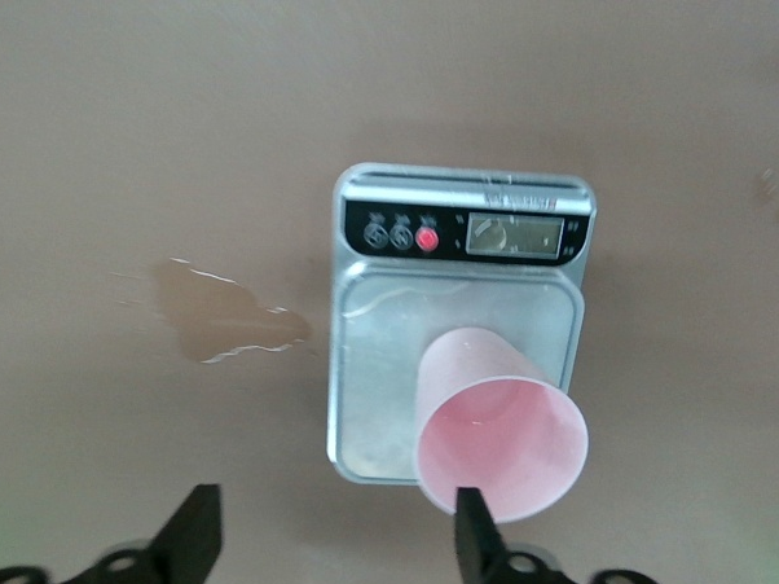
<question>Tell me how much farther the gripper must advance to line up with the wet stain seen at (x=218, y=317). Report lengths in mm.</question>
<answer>164 mm from the fingertips.</answer>
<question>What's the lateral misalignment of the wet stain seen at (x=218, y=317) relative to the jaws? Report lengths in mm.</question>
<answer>For the wet stain seen at (x=218, y=317): 88 mm to the left.</answer>
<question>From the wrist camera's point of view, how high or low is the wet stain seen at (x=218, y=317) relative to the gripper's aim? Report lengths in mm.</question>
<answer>Jog 47 mm up.</answer>
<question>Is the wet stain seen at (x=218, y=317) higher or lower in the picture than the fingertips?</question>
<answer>The wet stain seen at (x=218, y=317) is higher in the picture.</answer>
